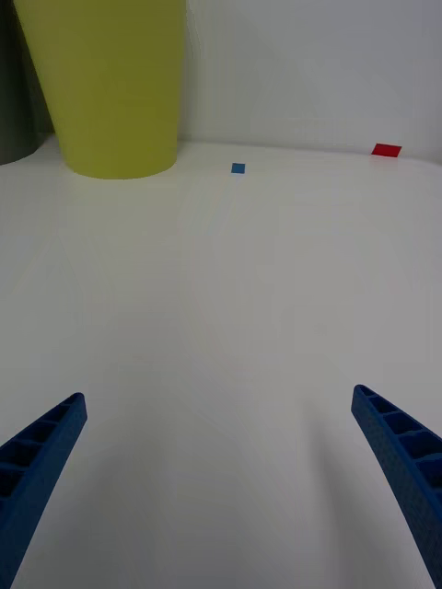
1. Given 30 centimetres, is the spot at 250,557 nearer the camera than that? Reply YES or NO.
YES.
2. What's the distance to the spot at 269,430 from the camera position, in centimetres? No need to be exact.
21
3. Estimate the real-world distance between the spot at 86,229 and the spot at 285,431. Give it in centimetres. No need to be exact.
28
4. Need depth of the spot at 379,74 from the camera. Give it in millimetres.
528
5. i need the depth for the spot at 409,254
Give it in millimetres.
369
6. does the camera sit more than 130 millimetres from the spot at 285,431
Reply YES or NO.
YES.
